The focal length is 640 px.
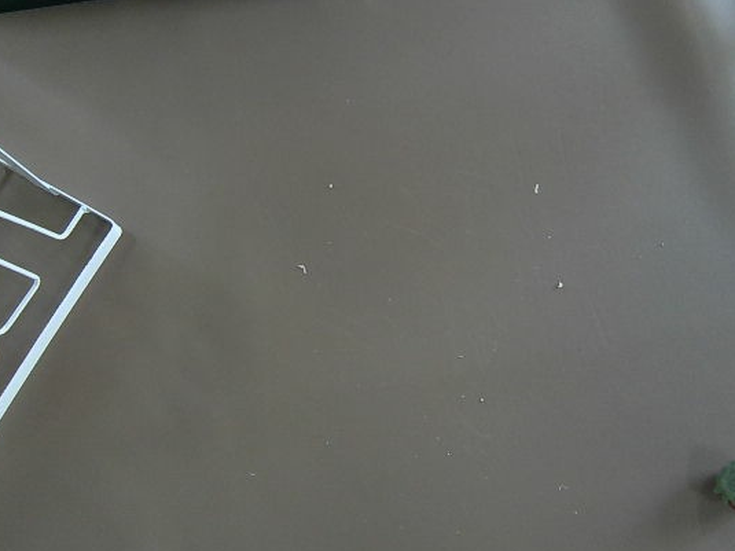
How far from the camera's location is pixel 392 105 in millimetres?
470

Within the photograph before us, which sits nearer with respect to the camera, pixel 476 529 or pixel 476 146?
pixel 476 529

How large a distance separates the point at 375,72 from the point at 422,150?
0.071m

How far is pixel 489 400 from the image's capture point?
1.390ft

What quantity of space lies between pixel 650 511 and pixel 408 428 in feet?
0.534

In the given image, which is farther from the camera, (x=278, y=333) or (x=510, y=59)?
(x=510, y=59)

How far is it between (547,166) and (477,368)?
15.6 centimetres

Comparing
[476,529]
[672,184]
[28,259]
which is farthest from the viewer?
[672,184]

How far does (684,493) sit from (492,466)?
0.411 ft

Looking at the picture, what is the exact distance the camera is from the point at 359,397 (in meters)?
0.421

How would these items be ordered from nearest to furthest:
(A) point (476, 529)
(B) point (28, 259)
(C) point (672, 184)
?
(A) point (476, 529), (B) point (28, 259), (C) point (672, 184)

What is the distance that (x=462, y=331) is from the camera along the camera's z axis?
0.434m

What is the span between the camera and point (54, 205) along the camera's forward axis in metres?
0.442

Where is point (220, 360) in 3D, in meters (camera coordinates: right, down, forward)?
(-0.098, 0.057, 0.423)

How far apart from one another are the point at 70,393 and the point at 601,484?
13.75 inches

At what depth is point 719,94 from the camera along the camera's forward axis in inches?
18.95

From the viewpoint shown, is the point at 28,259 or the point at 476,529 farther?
the point at 28,259

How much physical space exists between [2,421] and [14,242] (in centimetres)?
12.0

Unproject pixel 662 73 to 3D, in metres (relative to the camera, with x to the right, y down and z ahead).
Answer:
(0.222, -0.152, 0.483)

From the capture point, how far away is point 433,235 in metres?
0.448

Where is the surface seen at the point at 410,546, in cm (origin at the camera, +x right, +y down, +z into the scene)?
(2.7, 17.0, 40.1)

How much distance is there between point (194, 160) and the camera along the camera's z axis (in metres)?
0.455

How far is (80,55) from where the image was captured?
470mm
